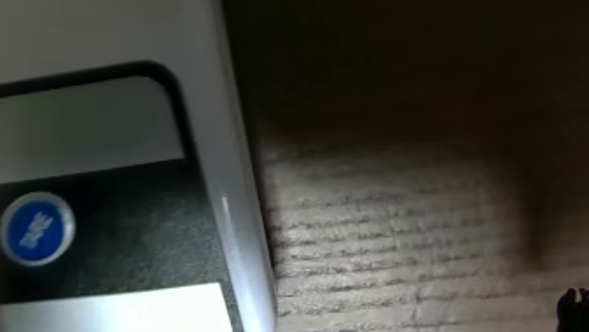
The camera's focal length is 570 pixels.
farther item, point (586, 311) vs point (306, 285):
point (306, 285)
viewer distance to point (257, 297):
0.097 m
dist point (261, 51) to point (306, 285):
0.048 m
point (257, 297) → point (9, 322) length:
0.046 m
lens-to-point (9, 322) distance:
0.099 m
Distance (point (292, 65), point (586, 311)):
0.062 m
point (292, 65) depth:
0.099 m
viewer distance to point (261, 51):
0.098 m
